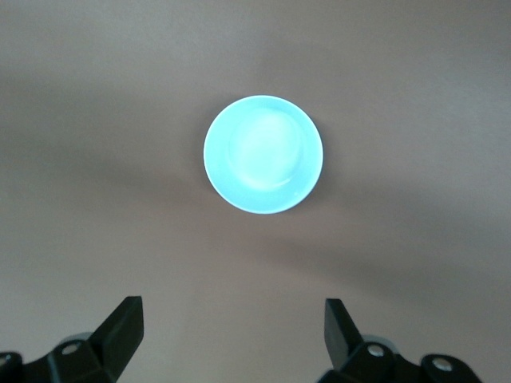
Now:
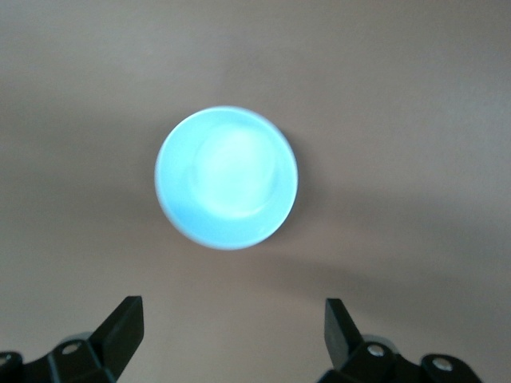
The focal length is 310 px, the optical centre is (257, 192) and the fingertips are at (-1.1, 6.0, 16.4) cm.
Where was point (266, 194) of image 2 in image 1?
[290, 170]
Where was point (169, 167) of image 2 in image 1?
[212, 143]
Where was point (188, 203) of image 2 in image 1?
[223, 174]
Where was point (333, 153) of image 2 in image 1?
[350, 139]
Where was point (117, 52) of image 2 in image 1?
[166, 39]
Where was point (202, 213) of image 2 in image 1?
[233, 182]
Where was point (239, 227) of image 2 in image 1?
[264, 197]
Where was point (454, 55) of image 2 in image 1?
[456, 59]
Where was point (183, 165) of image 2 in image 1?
[222, 141]
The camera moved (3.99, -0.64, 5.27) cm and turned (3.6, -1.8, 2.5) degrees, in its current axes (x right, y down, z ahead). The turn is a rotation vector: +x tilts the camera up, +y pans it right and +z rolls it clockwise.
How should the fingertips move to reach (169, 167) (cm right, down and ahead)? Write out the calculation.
Same point in image 1: (212, 143)
Lens distortion: small
Corrected for the turn = (212, 143) rotated by (-3.6, 1.8, -2.5) degrees = (221, 165)
Shift in x = 221 - 169 = 52 px
Pixels from centre = 221 - 257 = -36 px
Depth = (focal length * move right - pixels from centre * move ahead) / shift = (310 * 3.99 - (-36) * 5.27) / 52 = (1236.9 - (-189.72)) / 52 = 1426.62 / 52 = 27.4 cm
Right of the camera = (x - centre x) * depth / focal length = (169 - 257) * 27.4 / 310 = -7.8 cm
Down from the camera = (y - centre y) * depth / focal length = (167 - 192) * 27.4 / 310 = -2.2 cm
Offset = (right, down, depth) - fingertips = (-7.8, -2.2, 27.4) - (-1.1, 6.0, 16.4) = (-6.7, -8.2, 11.0) cm
Would the fingertips close on that exact spot? no
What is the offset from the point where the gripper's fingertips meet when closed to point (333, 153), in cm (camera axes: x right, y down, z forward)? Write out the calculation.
Same point in image 1: (350, 139)
Lens distortion: small
Corrected for the turn = (350, 139) rotated by (-3.6, 1.8, -2.5) degrees = (358, 154)
Shift in x = 358 - 333 = 25 px
Pixels from centre = 358 - 257 = 101 px
Depth = (focal length * move right - pixels from centre * move ahead) / shift = (310 * 3.99 - 101 * 5.27) / 25 = (1236.9 - 532.27) / 25 = 704.63 / 25 = 28.2 cm
Right of the camera = (x - centre x) * depth / focal length = (333 - 257) * 28.2 / 310 = 6.9 cm
Down from the camera = (y - centre y) * depth / focal length = (153 - 192) * 28.2 / 310 = -3.5 cm
Offset = (right, down, depth) - fingertips = (6.9, -3.5, 28.2) - (-1.1, 6.0, 16.4) = (8.0, -9.5, 11.8) cm
Would the fingertips close on that exact spot? no
